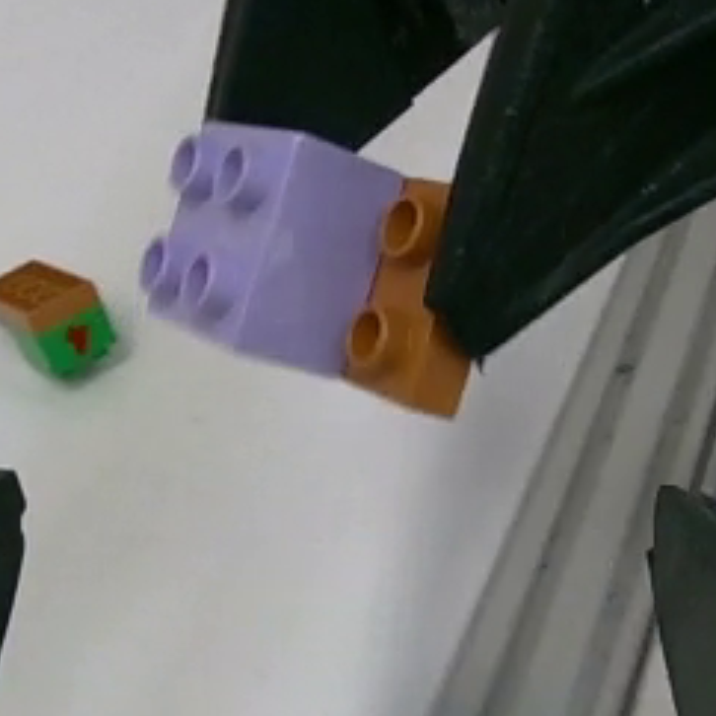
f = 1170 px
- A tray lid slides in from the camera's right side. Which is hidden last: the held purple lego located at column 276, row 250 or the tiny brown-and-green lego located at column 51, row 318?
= the tiny brown-and-green lego
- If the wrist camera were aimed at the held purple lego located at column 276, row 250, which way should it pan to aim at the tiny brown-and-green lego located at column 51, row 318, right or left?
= left
